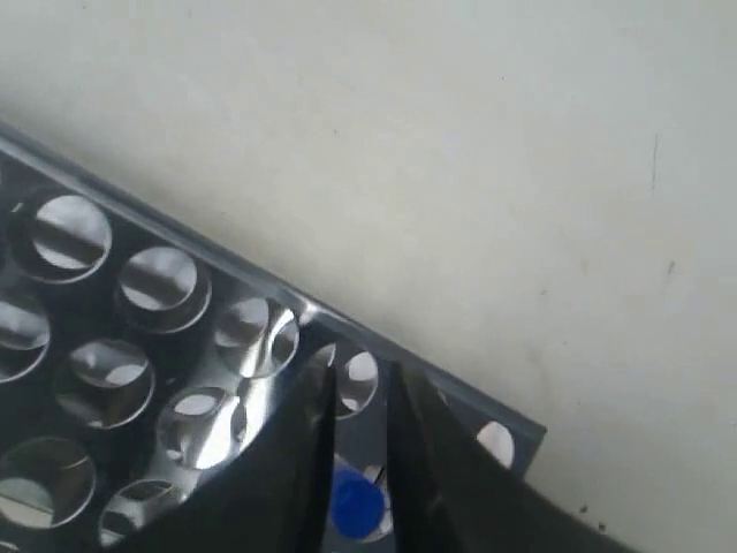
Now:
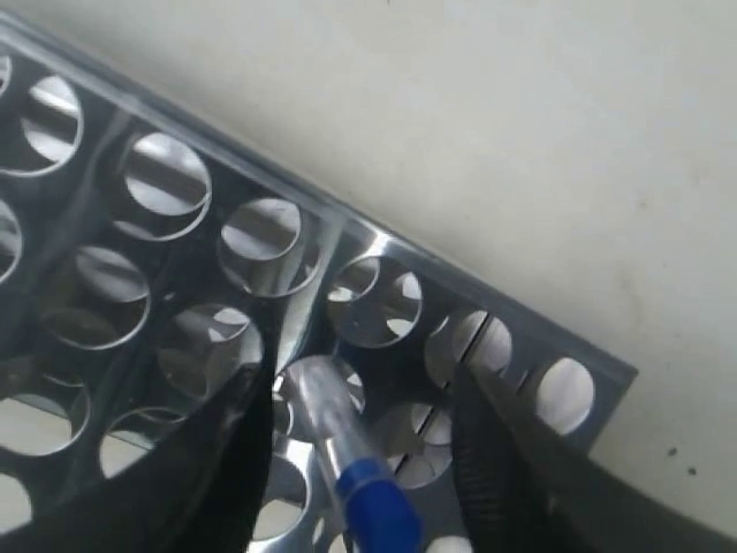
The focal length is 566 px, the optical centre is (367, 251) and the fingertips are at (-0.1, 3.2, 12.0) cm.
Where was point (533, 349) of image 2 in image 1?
[466, 415]
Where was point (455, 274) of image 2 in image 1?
[400, 352]
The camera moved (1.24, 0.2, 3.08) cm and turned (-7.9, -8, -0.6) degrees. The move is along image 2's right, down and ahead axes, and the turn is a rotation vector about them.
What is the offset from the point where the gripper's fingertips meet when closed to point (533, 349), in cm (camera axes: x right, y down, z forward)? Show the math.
Same point in image 1: (466, 415)
Lens distortion: small, but there's too little parallax to triangulate reliably
Depth by eye ≈ 13.2 cm
Right of the camera = (x - centre x) * depth / focal length = (533 - 367) * 13.2 / 566 = 3.9 cm
Down from the camera = (y - centre y) * depth / focal length = (349 - 251) * 13.2 / 566 = 2.3 cm
From the fingertips = (right, down, depth) - fingertips = (3.9, 2.3, 13.2) - (-0.1, 3.2, 12.0) = (4.0, -0.9, 1.2) cm
Would closing now pinch that exact spot? maybe
